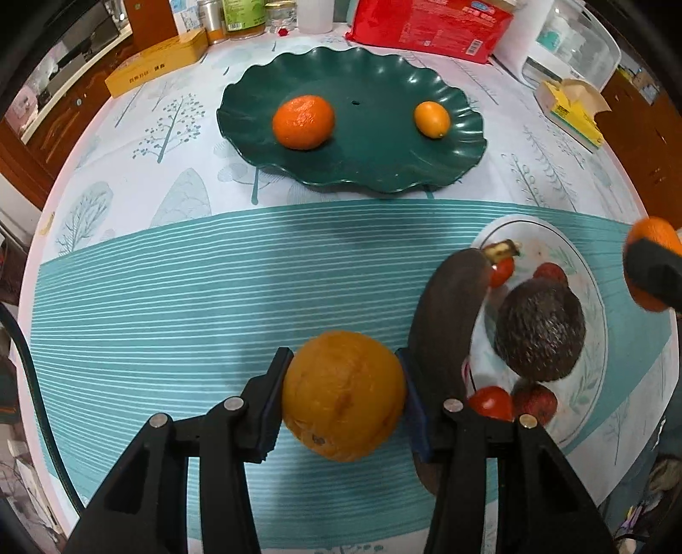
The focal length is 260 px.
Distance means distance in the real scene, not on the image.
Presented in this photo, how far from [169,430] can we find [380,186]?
16.0 cm

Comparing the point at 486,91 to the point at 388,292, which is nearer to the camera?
the point at 388,292

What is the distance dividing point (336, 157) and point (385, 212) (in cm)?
5.7

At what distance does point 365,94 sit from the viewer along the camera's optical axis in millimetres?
210

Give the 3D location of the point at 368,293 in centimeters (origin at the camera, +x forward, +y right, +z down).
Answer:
(15.3, 1.7, 0.3)

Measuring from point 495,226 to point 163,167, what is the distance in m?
0.284

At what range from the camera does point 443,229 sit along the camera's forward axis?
0.561 feet

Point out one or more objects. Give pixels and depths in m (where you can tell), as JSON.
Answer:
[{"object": "dull orange", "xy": [343, 396], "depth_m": 0.078}, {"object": "yellow tin", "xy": [158, 64]}, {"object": "small kumquat", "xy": [432, 119], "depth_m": 0.176}, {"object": "avocado", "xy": [539, 330], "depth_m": 0.105}, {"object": "blackened banana", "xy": [448, 333], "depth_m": 0.116}, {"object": "green wavy plate", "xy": [384, 166], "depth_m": 0.175}]

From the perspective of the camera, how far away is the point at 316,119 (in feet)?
0.494

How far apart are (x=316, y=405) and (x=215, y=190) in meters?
0.165

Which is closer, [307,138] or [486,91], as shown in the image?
[307,138]

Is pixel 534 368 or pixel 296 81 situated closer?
pixel 534 368

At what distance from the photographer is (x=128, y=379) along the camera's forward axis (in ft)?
0.408

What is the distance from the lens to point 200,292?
0.146 metres

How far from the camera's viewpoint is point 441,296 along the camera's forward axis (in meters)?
0.124

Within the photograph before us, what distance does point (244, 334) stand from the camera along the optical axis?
0.463 feet

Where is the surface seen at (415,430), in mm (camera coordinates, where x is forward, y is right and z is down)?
(77, 26, 48)

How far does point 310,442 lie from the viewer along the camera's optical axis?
0.283 ft
